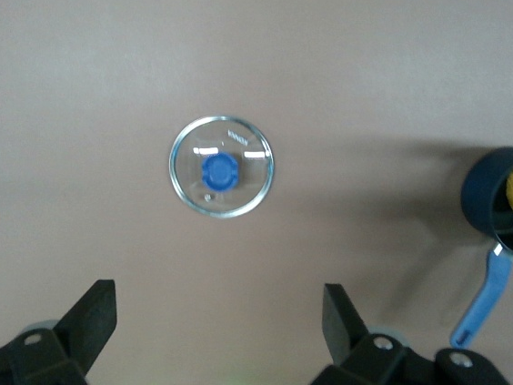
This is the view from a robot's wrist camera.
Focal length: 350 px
In reality, the blue knob at 219,167 is 2.1 inches wide.
